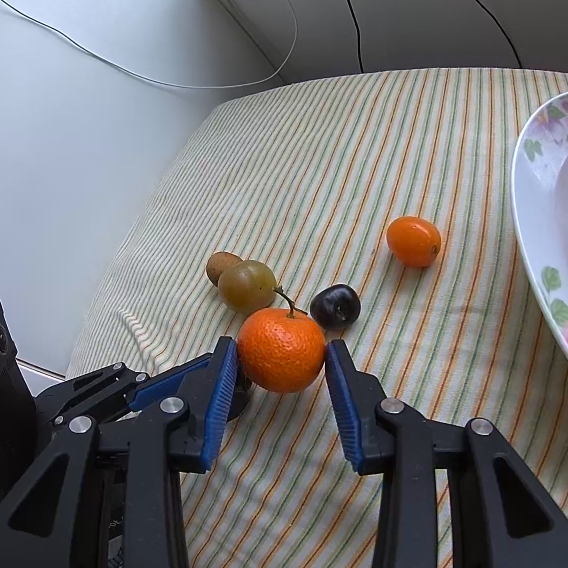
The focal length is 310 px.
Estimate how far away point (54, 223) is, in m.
0.302
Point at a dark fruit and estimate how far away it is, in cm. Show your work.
Pixel: (334, 308)
Edges: (326, 288), (345, 327)
Span in the image = √((345 - 326)² + (327 - 288)²) = 43 px
Actual span ≈ 2.0 cm
Distance = focal length · actual span / span in the image = 310 · 2.0 / 43 = 14.4 cm
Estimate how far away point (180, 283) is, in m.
0.244
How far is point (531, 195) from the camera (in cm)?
9.4
